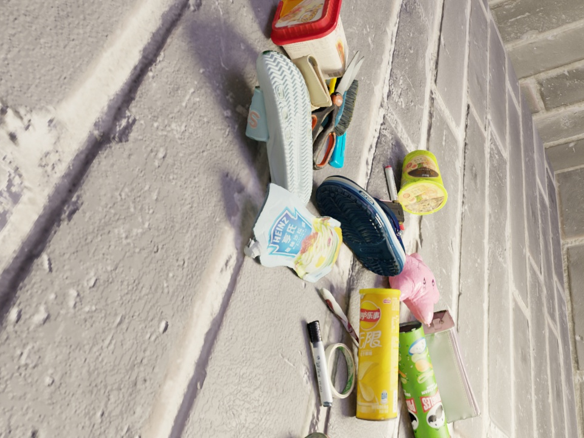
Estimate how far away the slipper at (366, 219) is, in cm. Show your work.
Opposite edges: (326, 177), (402, 270)
Physical size across the line of sight ≈ 21.4 cm
Apparent size = √((402 - 326)² + (270 - 177)²) = 120 px
Focal length ≈ 560 px
Distance = focal length × physical size / apparent size = 560 × 21.4 / 120 = 99.9 cm
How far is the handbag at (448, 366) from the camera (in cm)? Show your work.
Opposite edges: (435, 311), (464, 419)
Physical size across the line of sight ≈ 23.7 cm
Apparent size = √((464 - 435)² + (419 - 311)²) = 112 px
Distance = focal length × physical size / apparent size = 560 × 23.7 / 112 = 118.5 cm
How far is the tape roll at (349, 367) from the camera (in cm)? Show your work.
Opposite edges: (339, 343), (343, 398)
Physical size across the line of sight ≈ 9.0 cm
Apparent size = √((343 - 339)² + (398 - 343)²) = 55 px
Distance = focal length × physical size / apparent size = 560 × 9.0 / 55 = 91.6 cm
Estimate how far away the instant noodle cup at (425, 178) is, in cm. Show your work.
Opposite edges: (422, 149), (422, 215)
Physical size across the line of sight ≈ 15.0 cm
Apparent size = 215 - 149 = 66 px
Distance = focal length × physical size / apparent size = 560 × 15.0 / 66 = 127.3 cm
